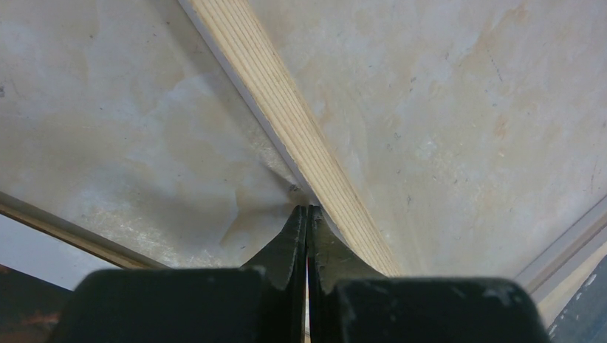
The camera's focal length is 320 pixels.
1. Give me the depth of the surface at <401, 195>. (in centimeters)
17 centimetres
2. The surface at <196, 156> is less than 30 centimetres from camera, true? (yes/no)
yes
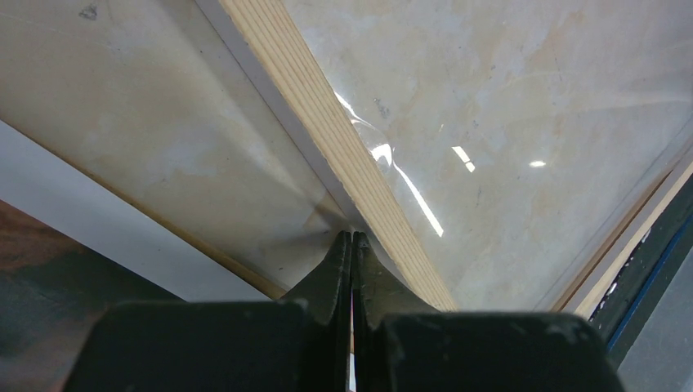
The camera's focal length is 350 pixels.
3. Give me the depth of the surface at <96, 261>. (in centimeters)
10 centimetres
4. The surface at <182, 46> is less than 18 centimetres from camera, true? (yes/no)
yes
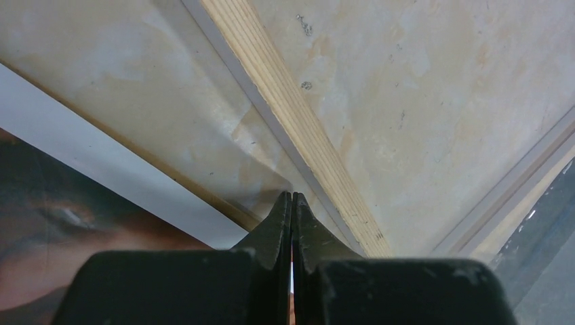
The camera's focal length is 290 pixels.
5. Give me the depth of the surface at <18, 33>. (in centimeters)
9 centimetres
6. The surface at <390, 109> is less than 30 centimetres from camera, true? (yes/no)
yes
